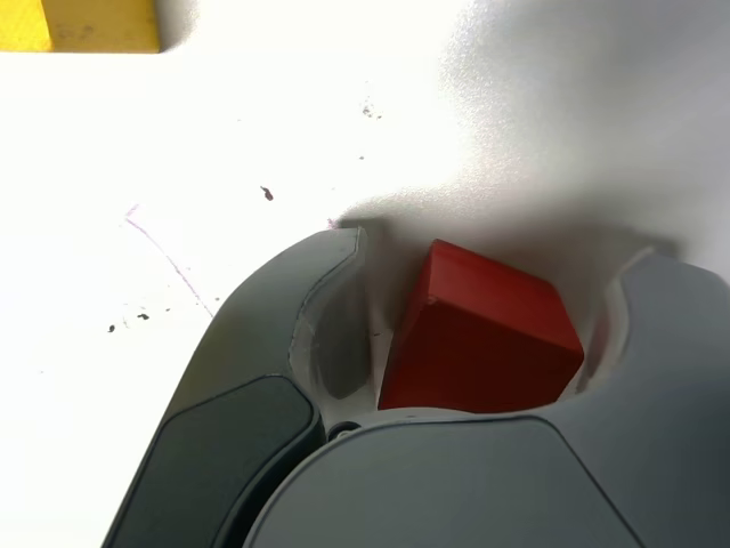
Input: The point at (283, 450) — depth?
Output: 6.4 centimeters
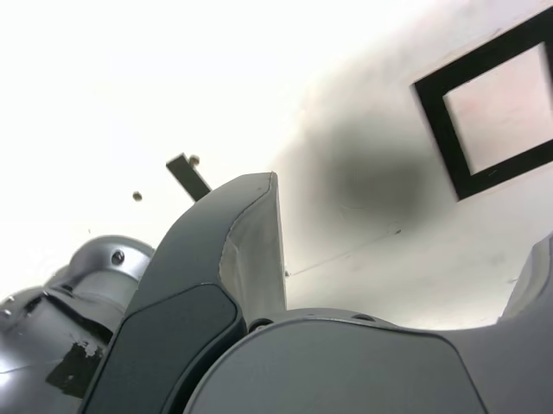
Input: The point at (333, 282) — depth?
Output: 32.4 centimeters
